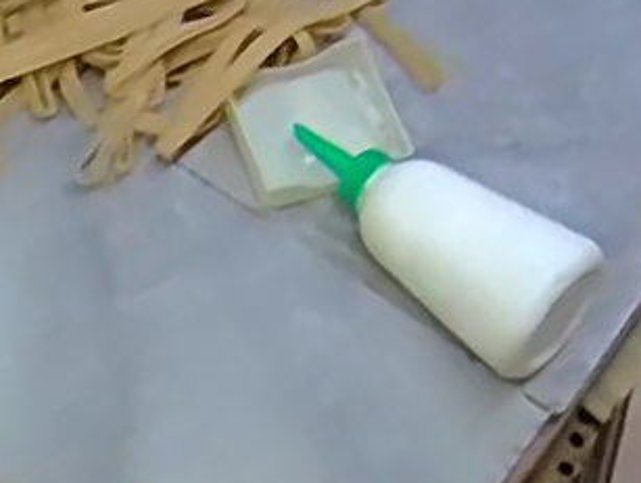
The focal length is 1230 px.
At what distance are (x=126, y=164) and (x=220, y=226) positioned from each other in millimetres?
57

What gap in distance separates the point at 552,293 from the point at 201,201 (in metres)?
0.18

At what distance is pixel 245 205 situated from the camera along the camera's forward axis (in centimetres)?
57.3

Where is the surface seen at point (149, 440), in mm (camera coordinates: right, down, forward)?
(-71, 81, 514)

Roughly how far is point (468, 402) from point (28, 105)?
0.25 meters

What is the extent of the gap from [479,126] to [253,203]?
4.93 inches

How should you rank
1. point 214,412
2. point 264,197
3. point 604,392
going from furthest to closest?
point 604,392, point 264,197, point 214,412

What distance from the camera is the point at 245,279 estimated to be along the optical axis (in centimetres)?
55.1

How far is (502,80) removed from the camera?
626 millimetres

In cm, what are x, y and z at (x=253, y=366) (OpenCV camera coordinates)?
(-2.8, 5.3, 52.6)

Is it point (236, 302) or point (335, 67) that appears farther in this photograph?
point (335, 67)

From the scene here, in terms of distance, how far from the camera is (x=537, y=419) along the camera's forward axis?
0.52m

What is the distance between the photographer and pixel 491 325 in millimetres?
506

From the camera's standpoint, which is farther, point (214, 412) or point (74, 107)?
point (74, 107)

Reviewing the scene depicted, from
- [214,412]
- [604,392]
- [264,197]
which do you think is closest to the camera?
[214,412]

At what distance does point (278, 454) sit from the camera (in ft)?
1.67

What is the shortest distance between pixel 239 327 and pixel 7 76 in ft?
0.57

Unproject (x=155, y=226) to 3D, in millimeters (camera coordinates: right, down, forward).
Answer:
(-76, -7, 565)

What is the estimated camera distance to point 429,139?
0.61 meters

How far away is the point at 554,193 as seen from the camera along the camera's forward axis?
23.44 inches

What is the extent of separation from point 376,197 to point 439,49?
14.3 centimetres

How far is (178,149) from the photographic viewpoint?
1.891 feet
